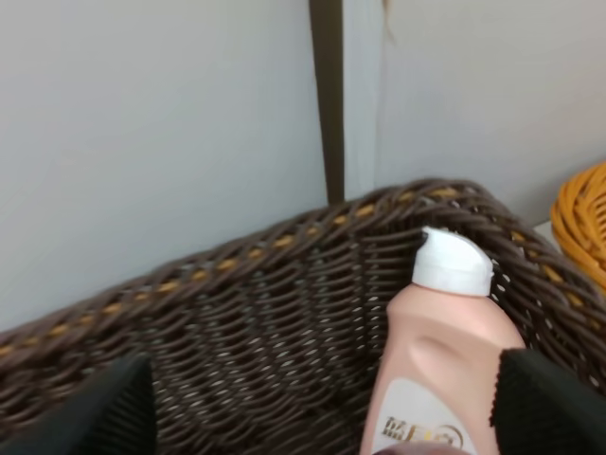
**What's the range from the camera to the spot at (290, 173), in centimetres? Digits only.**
32.2

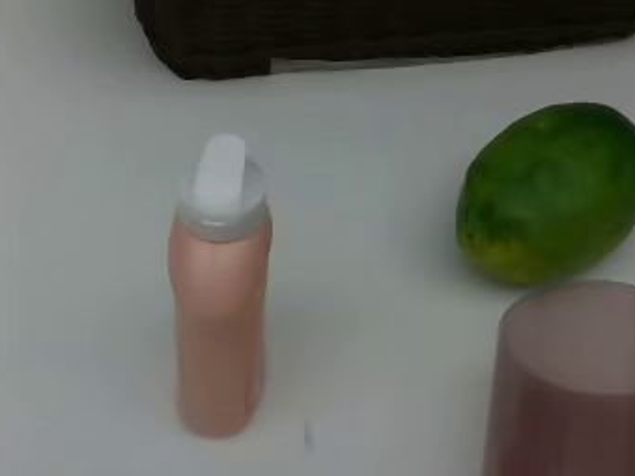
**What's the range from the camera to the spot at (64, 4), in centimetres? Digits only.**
57.0

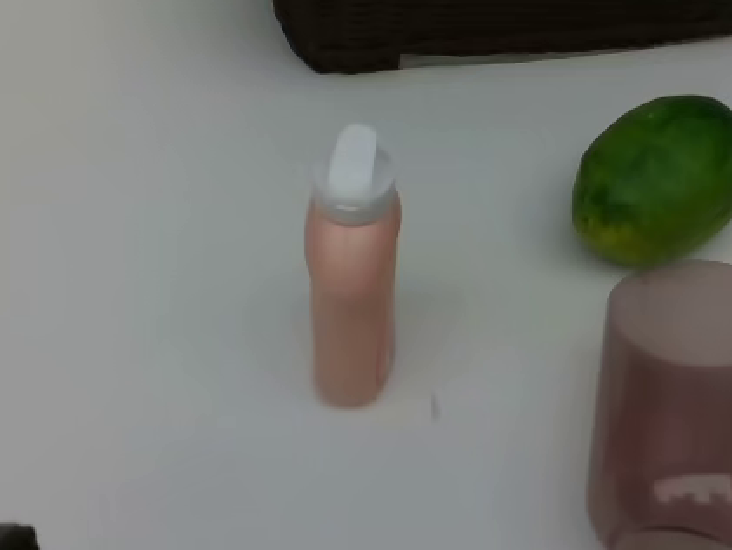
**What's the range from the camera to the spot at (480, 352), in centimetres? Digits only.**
42.7

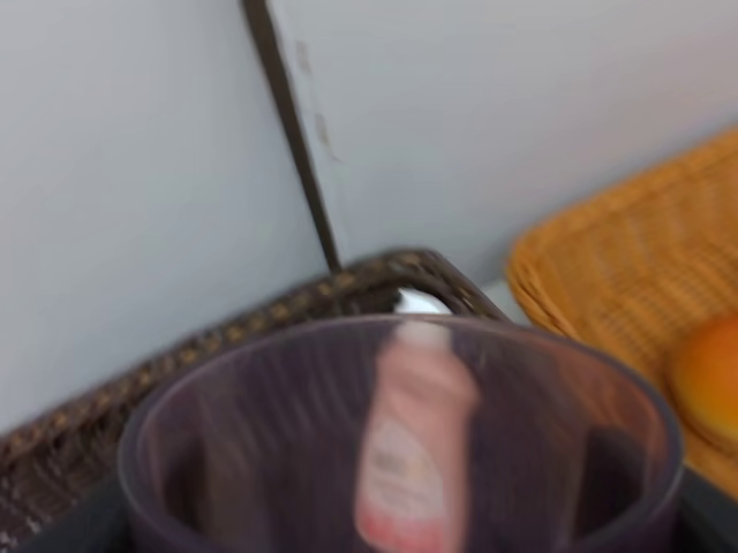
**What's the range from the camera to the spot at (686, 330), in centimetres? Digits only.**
46.9

